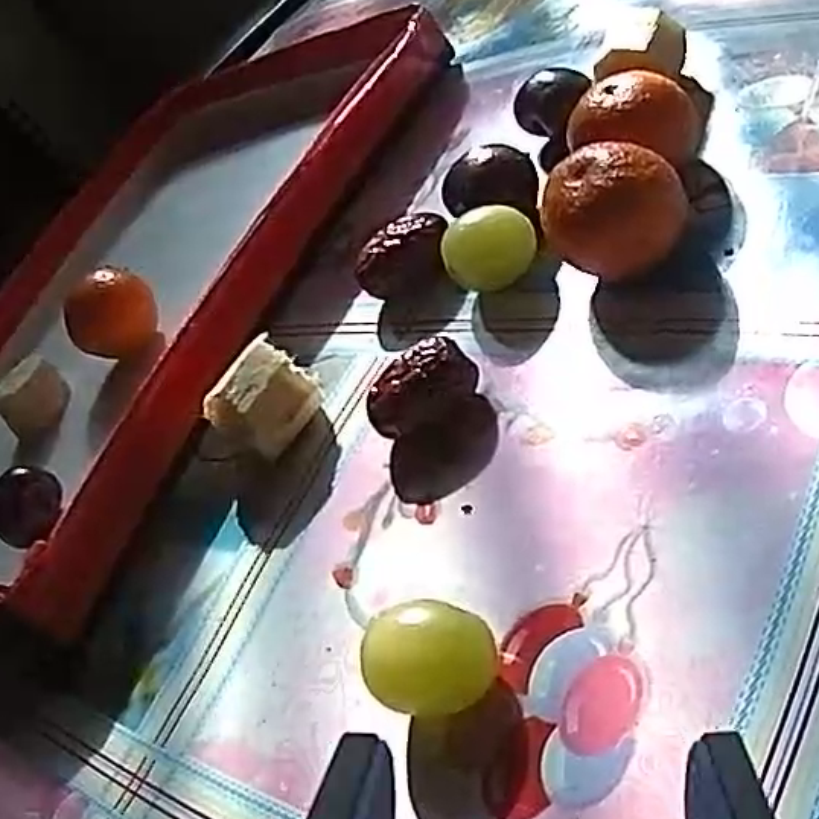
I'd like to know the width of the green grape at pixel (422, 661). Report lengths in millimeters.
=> 26mm
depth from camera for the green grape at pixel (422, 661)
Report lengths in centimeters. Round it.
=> 17cm
